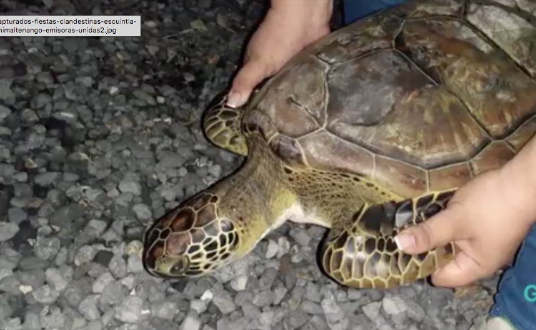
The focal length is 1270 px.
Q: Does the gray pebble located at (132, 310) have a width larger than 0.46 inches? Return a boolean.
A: True
